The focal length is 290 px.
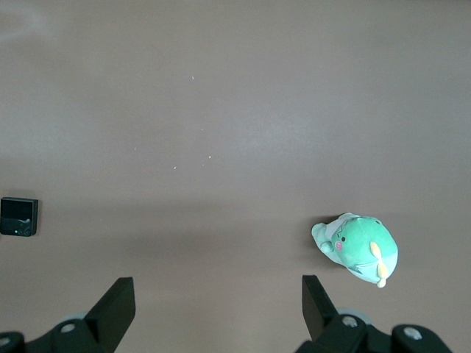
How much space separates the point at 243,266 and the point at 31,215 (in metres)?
0.489

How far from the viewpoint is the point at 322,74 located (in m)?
0.619

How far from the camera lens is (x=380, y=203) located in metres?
0.641

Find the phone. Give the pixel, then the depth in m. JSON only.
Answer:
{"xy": [19, 216], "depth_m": 0.630}

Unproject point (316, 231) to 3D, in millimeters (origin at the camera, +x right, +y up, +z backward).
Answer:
(173, -120, -626)

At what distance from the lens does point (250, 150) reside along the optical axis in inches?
24.92

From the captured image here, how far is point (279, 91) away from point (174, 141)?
257 mm

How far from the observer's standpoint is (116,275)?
0.653 m

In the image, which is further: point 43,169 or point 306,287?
point 43,169

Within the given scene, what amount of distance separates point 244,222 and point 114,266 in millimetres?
317

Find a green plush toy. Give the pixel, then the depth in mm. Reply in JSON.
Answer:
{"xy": [358, 248], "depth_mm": 475}

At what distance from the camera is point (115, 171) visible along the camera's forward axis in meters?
0.636

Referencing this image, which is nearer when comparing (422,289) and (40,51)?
(40,51)

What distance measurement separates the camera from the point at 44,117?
24.63 inches

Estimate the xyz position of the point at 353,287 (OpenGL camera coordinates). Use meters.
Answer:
(0.270, -0.256, -0.656)

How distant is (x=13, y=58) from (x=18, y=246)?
0.419m

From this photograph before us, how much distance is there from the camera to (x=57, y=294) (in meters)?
0.657

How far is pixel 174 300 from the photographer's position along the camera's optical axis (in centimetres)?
65.8

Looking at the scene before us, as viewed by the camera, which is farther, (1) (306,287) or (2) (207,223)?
(2) (207,223)
